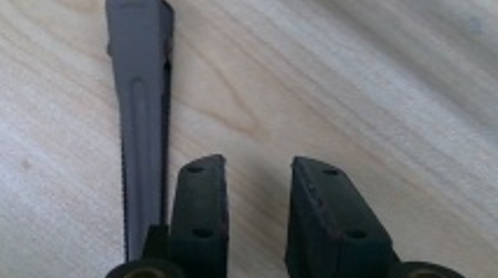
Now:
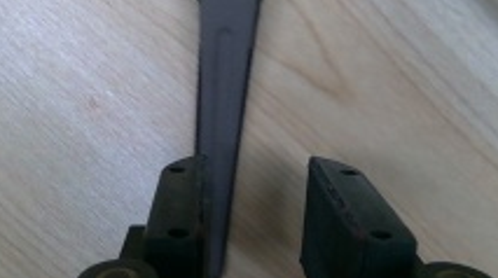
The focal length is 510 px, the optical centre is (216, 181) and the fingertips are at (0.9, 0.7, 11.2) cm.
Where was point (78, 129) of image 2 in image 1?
[12, 190]
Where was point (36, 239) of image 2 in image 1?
out of view
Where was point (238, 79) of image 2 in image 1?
[156, 124]
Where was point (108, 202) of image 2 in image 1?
[44, 260]
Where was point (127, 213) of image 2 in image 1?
[65, 270]
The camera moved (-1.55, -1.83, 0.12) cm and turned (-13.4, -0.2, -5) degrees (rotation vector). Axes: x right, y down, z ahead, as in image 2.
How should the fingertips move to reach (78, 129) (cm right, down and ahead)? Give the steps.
Match in image 1: (12, 190)
Lens distortion: small
Without the rotation = (12, 190) rotated by (13.4, 0.2, 5) degrees = (14, 51)
Disparity in y = 51 - 129 = -78 px
Pixels from centre = 51 - 181 = -130 px
Depth = (focal length * move down - pixels from centre * move ahead) / disparity = (510 * (-1.83) - (-130) * 0.12) / (-78) = (-933.3 - (-15.6)) / (-78) = -917.7 / (-78) = 11.8 cm
Right of the camera = (x - centre x) * depth / focal length = (78 - 216) * 11.8 / 510 = -3.2 cm
Down from the camera = (y - centre y) * depth / focal length = (129 - 181) * 11.8 / 510 = -1.2 cm
Offset = (right, down, depth) - fingertips = (-3.2, -1.2, 11.8) - (0.9, 0.7, 11.2) = (-4.1, -1.9, 0.6) cm
Between the fingers? maybe
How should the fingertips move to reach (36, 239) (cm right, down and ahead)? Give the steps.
Match in image 1: out of view, so can't triangulate
Depth by eye ~ 12.6 cm
Right of the camera = (x - centre x) * depth / focal length = (36 - 216) * 12.6 / 510 = -4.4 cm
Down from the camera = (y - centre y) * depth / focal length = (239 - 181) * 12.6 / 510 = 1.4 cm
Offset = (right, down, depth) - fingertips = (-4.4, 1.4, 12.6) - (0.9, 0.7, 11.2) = (-5.3, 0.7, 1.4) cm
Between the fingers? no
